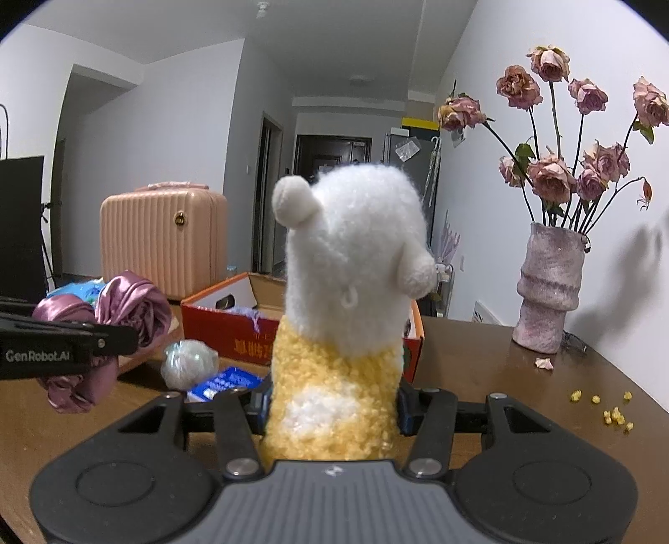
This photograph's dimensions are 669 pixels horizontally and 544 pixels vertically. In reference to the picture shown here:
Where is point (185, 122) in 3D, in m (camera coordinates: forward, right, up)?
(2.456, -1.495, 1.783)

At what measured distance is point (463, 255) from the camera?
5.993 ft

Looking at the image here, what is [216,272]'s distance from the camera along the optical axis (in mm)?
649

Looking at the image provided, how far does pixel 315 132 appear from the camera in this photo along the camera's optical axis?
439.9 cm

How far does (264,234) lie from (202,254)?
3.560 m

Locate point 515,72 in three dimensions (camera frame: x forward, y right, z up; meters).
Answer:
(0.318, 0.277, 0.353)

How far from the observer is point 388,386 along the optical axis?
0.101 metres

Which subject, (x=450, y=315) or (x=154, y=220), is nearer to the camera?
(x=154, y=220)

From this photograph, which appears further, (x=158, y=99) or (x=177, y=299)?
(x=158, y=99)

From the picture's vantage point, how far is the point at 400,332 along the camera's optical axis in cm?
10.2

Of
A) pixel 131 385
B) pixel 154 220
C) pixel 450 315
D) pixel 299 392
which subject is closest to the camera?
pixel 299 392

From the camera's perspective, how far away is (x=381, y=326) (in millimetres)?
95

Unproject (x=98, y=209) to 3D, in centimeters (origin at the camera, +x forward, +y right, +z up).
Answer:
(281.4, -284.3, 111.0)

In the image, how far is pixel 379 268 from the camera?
0.082 metres

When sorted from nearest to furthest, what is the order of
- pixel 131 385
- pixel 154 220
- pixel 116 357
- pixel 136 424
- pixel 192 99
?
1. pixel 136 424
2. pixel 116 357
3. pixel 131 385
4. pixel 154 220
5. pixel 192 99

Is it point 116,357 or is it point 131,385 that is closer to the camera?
point 116,357

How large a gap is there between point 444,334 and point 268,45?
3433mm

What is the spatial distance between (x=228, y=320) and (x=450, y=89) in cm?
291.0

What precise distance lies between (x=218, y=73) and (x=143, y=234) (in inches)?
110.82

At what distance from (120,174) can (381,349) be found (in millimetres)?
3806

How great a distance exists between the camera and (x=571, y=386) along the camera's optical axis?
383 millimetres

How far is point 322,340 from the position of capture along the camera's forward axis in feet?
0.325

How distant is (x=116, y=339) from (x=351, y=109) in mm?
4973
